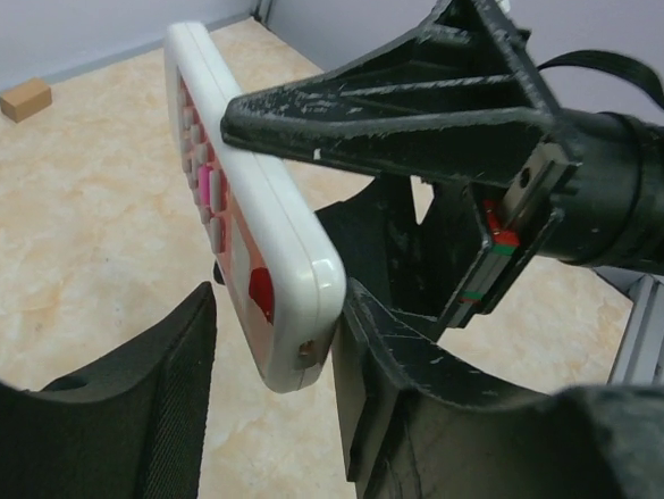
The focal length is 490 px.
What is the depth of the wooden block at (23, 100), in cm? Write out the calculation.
True span ≈ 5.7 cm
Edges: (1, 112), (49, 88)
Apparent span = sqrt((49 - 1)^2 + (112 - 88)^2) = 54 px
Distance from the camera = focal length * true span / apparent span = 490 * 5.7 / 54 = 51.7 cm
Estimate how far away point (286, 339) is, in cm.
11.3
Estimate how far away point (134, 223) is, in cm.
50.3
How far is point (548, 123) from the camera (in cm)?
11.7
